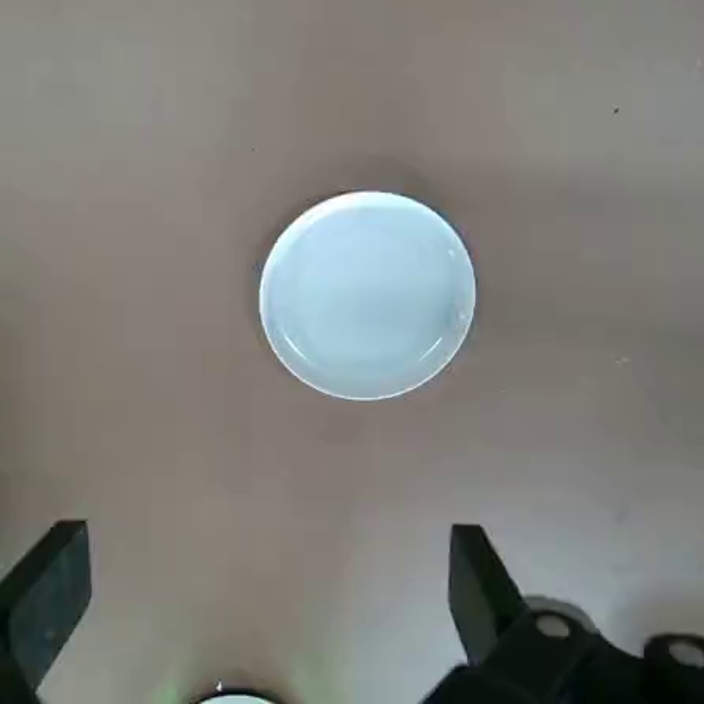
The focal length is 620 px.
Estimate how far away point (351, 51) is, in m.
0.484
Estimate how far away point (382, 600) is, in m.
0.660
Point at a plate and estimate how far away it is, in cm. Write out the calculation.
Position in the image: (368, 278)
Edges: (259, 295), (474, 295)
Apparent size = 474 - 259 = 215 px
Actual size: about 18.7 cm
Depth = focal length * actual size / apparent size = 620 * 18.7 / 215 = 53.9 cm
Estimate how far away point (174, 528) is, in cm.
62.5
